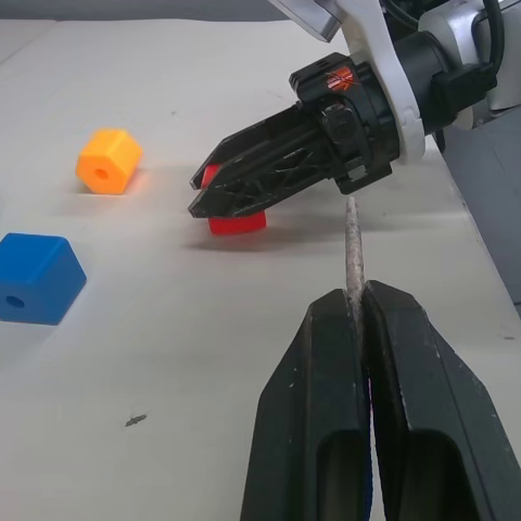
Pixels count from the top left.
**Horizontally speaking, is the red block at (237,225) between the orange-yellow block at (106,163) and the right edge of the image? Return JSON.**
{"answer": "yes"}

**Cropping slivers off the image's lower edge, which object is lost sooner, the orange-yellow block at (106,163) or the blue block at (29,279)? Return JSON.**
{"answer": "the blue block"}

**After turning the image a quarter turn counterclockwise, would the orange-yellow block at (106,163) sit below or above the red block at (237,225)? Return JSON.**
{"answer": "below"}

